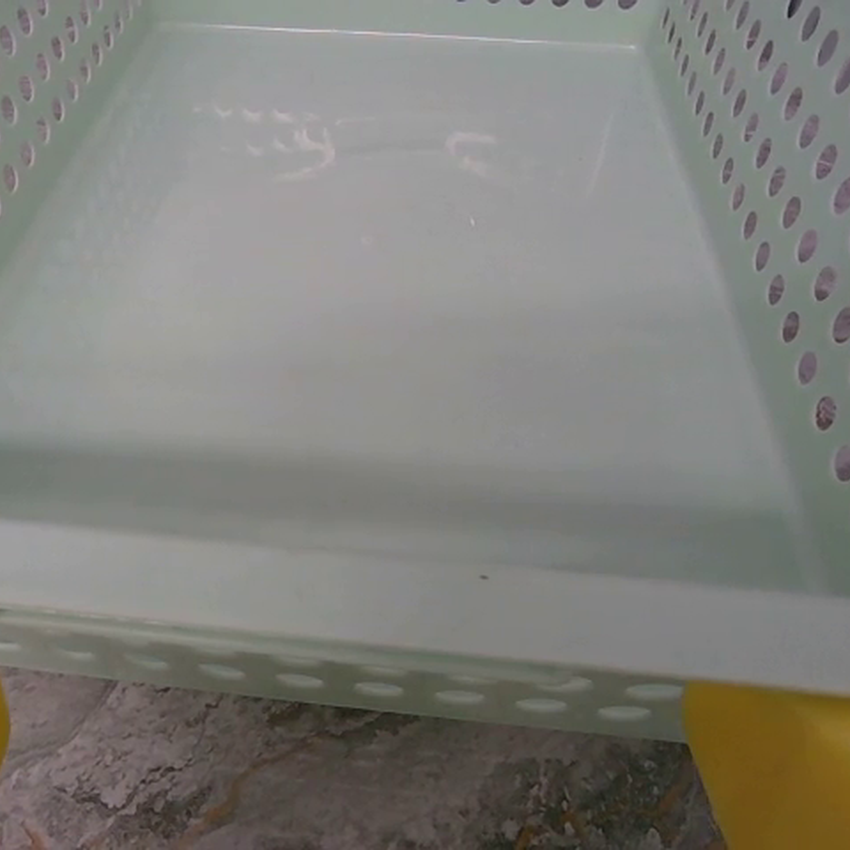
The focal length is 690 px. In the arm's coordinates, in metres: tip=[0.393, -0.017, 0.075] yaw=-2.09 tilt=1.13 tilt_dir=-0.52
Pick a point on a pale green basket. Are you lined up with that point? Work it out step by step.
Pale green basket: at (335, 602)
Where the gripper would land, going straight down: (344, 687)
Gap right in the picture ≈ -0.001 m
Gap up in the picture ≈ 0.004 m
Picture right, in the arm's axes = (cos(yaw), sin(yaw)) = (cos(-2.09), sin(-2.09)) = (-0.496, -0.868)
Picture up, in the arm's axes = (-sin(yaw), cos(yaw)) = (0.868, -0.496)
Move = gap right * picture right + gap up * picture up = -0.001 * (-0.496, -0.868) + 0.004 * (0.868, -0.496) = (0.004, -0.001) m
New position = tip + move = (0.393, -0.017) + (0.004, -0.001) = (0.397, -0.018) m
Length of the move = sqrt(0.004^2 + (-0.001)^2) = 0.004 m
Lined up (within 0.02 m)? 0.004 < 0.02, so yes
